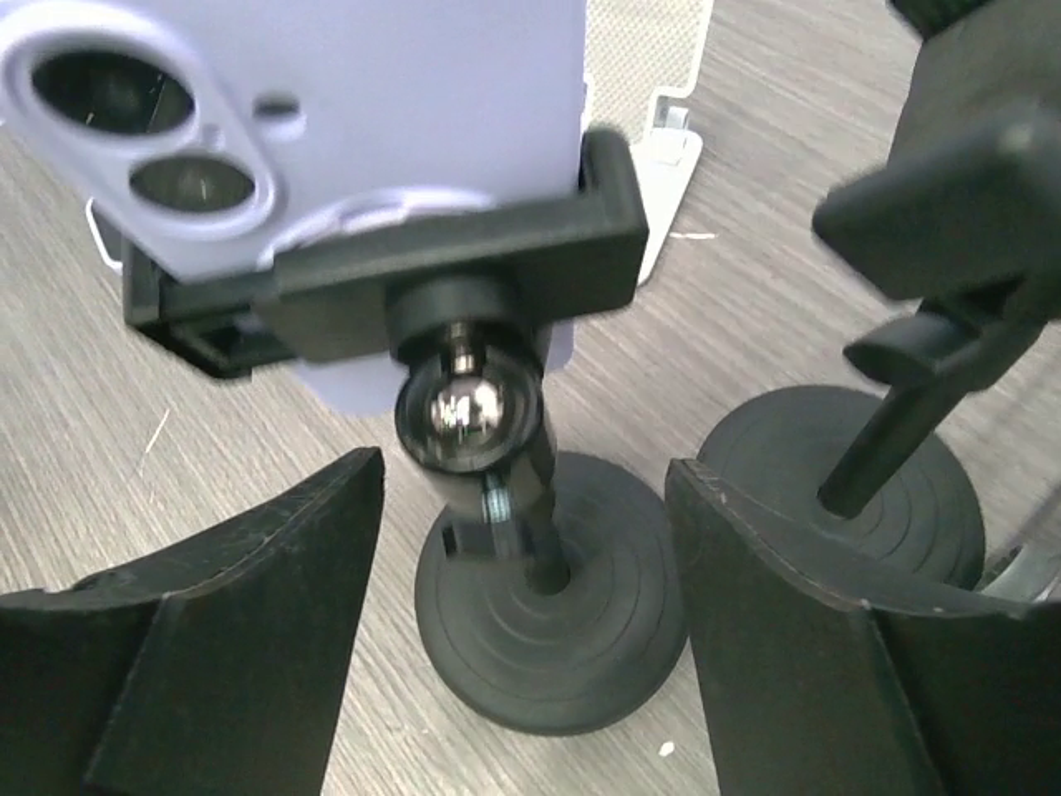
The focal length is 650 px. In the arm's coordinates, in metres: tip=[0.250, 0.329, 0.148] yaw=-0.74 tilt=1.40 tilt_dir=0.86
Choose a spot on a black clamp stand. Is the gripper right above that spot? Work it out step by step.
Black clamp stand: at (551, 617)
Going straight down, the gripper lands at: (520, 475)
Error right in the picture ~ -0.006 m (measured in the arm's xy plane; from this camera angle, the point appears right of the landing spot)
Error up in the picture ~ -0.008 m
Picture right, in the arm's axes = (cos(yaw), sin(yaw)) = (cos(-0.74), sin(-0.74)) = (0.738, -0.674)
Picture up, in the arm's axes = (-sin(yaw), cos(yaw)) = (0.674, 0.738)
Move = error right * picture right + error up * picture up = -0.006 * (0.738, -0.674) + (-0.008) * (0.674, 0.738) = (-0.010, -0.002) m
Target = tip + move = (0.250, 0.329) + (-0.010, -0.002) = (0.240, 0.327) m
Length of the move = sqrt((-0.010)**2 + (-0.002)**2) = 0.010 m
Lined up (within 0.02 m)? 0.010 < 0.02, so yes
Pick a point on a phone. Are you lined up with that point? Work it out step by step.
Phone: at (237, 131)
Going straight down, the gripper lands at: (520, 475)
Error right in the picture ~ -0.026 m
Error up in the picture ~ 0.015 m
Picture right, in the arm's axes = (cos(yaw), sin(yaw)) = (cos(-0.74), sin(-0.74)) = (0.738, -0.674)
Picture up, in the arm's axes = (-sin(yaw), cos(yaw)) = (0.674, 0.738)
Move = error right * picture right + error up * picture up = -0.026 * (0.738, -0.674) + 0.015 * (0.674, 0.738) = (-0.009, 0.029) m
Target = tip + move = (0.250, 0.329) + (-0.009, 0.029) = (0.241, 0.358) m
Length of the move = sqrt((-0.009)**2 + 0.029**2) = 0.030 m
Lined up (within 0.02 m)? 0.030 >= 0.02, so no
